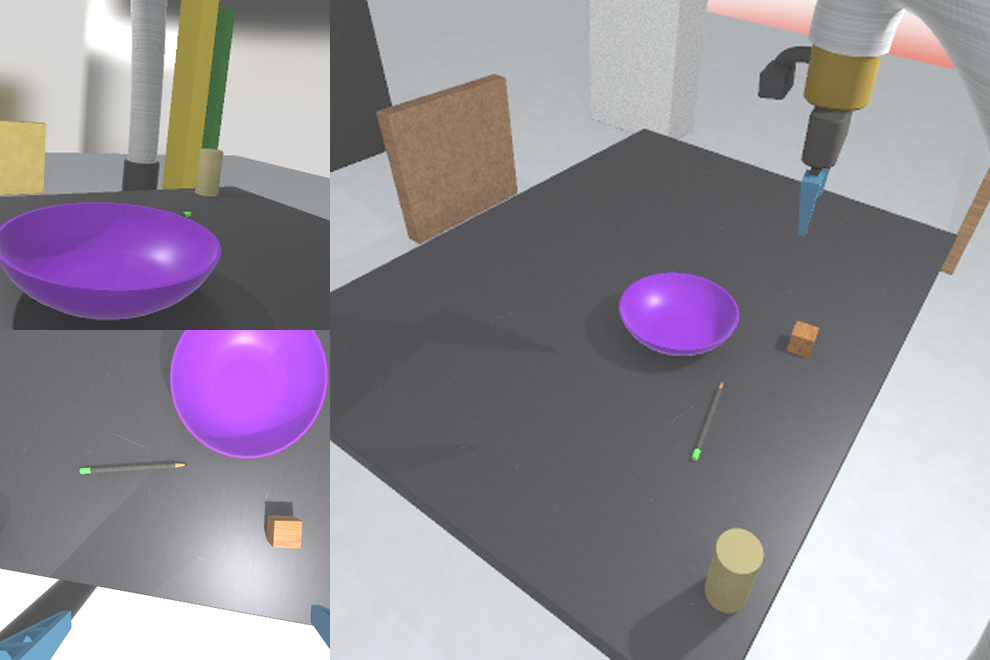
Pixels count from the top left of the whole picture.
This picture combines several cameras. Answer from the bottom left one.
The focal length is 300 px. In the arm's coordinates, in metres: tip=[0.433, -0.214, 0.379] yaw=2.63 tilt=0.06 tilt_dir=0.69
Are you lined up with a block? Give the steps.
Block: pixel (284, 531)
Spot straight below the gripper: (195, 504)
Offset right in the image ≈ 0.112 m
Offset up in the image ≈ -0.030 m
Image right, in the arm's axes = (cos(yaw), sin(yaw)) = (cos(2.63), sin(2.63)) = (-0.872, 0.490)
Image up, in the arm's axes = (-sin(yaw), cos(yaw)) = (-0.490, -0.872)
Move = offset right × image right + offset up × image up = 0.112 × (-0.872, 0.490) + (-0.030) × (-0.490, -0.872) = (-0.083, 0.081) m
Target = tip + move = (0.433, -0.214) + (-0.083, 0.081) = (0.350, -0.133) m
Length of the move = √((-0.083)² + 0.081²) = 0.116 m
Lined up (within 0.02 m)? 0.116 ≥ 0.02, so no
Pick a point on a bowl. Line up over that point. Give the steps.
Bowl: pixel (248, 382)
Spot straight below the gripper: (195, 504)
Offset right in the image ≈ 0.071 m
Offset up in the image ≈ 0.159 m
Image right, in the arm's axes = (cos(yaw), sin(yaw)) = (cos(2.63), sin(2.63)) = (-0.872, 0.490)
Image up, in the arm's axes = (-sin(yaw), cos(yaw)) = (-0.490, -0.872)
Move = offset right × image right + offset up × image up = 0.071 × (-0.872, 0.490) + 0.159 × (-0.490, -0.872) = (-0.140, -0.104) m
Target = tip + move = (0.433, -0.214) + (-0.140, -0.104) = (0.293, -0.318) m
Length of the move = √((-0.140)² + (-0.104)²) = 0.174 m
Lined up before the move (within 0.02 m)? 0.174 ≥ 0.02, so no
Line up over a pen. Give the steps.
Pen: pixel (131, 468)
Spot straight below the gripper: (195, 504)
Offset right in the image ≈ -0.083 m
Offset up in the image ≈ 0.051 m
Image right, in the arm's axes = (cos(yaw), sin(yaw)) = (cos(2.63), sin(2.63)) = (-0.872, 0.490)
Image up, in the arm's axes = (-sin(yaw), cos(yaw)) = (-0.490, -0.872)
Move = offset right × image right + offset up × image up = -0.083 × (-0.872, 0.490) + 0.051 × (-0.490, -0.872) = (0.047, -0.085) m
Target = tip + move = (0.433, -0.214) + (0.047, -0.085) = (0.480, -0.299) m
Length of the move = √(0.047² + (-0.085)²) = 0.097 m
Lined up before the move (within 0.02 m)? 0.097 ≥ 0.02, so no
